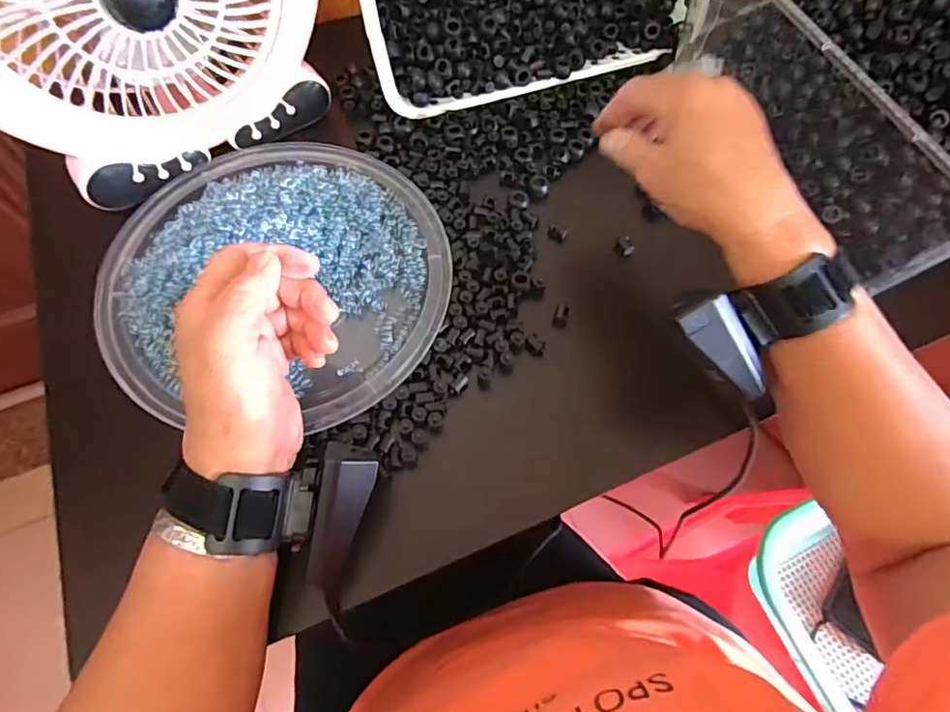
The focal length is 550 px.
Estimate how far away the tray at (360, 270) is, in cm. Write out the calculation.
Endpoints: (94, 287), (452, 287)
Real size ≈ 25.1 cm
Size in the image = 452 - 94 = 358 px
Depth = focal length × real size / size in the image = 550 × 25.1 / 358 = 38.6 cm
